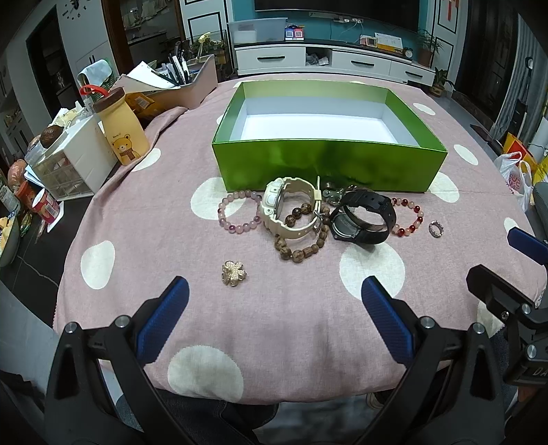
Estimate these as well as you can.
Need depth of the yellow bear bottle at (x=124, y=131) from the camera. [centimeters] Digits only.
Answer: 27.0
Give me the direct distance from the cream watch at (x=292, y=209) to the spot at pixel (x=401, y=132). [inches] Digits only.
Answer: 9.4
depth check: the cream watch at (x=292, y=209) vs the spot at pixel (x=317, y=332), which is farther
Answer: cream watch at (x=292, y=209)
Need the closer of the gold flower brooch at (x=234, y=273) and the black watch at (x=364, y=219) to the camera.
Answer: gold flower brooch
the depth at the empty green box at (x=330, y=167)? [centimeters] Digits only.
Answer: 21.8
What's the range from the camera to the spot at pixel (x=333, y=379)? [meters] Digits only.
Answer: 0.135
